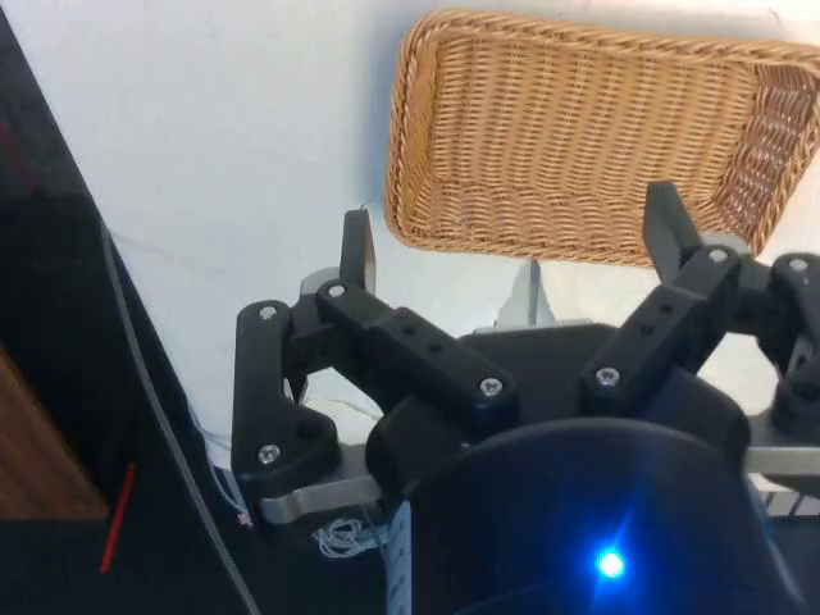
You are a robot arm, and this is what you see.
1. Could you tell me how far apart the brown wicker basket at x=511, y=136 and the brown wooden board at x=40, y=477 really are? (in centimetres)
137.8 centimeters
